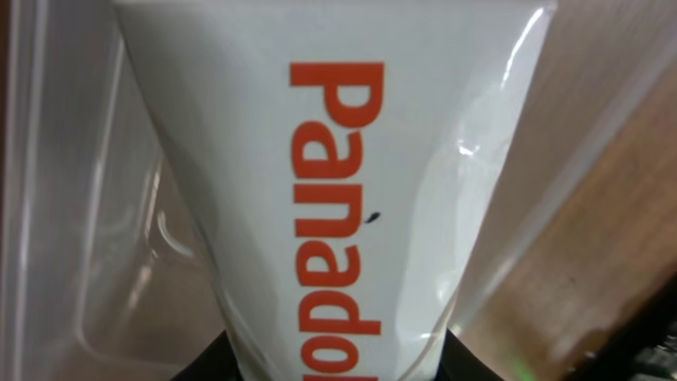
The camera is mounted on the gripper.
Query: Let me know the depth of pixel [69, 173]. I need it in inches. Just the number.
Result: 6.8
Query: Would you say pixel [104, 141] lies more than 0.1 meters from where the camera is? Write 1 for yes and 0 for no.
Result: 1
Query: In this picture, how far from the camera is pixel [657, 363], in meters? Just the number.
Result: 0.306
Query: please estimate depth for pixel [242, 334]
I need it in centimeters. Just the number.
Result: 6.2
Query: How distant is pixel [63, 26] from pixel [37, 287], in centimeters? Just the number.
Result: 15.1
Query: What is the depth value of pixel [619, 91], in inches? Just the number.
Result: 7.9
